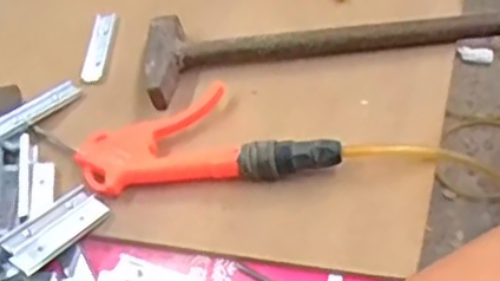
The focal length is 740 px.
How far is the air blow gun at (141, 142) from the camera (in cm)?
58.2
